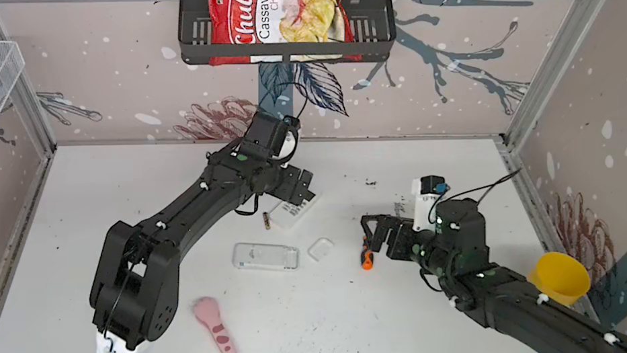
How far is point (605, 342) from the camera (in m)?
0.49
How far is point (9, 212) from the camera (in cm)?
114.8
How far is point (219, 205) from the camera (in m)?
0.67
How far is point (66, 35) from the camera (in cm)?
105.9
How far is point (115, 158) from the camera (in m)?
1.23
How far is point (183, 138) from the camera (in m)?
1.27
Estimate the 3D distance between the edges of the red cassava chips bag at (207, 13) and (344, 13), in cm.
25.0
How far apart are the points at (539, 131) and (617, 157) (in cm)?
28.1
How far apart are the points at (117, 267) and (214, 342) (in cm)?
37.3
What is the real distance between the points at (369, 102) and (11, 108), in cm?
84.8
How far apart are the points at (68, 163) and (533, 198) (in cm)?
114.6
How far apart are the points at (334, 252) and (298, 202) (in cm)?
19.4
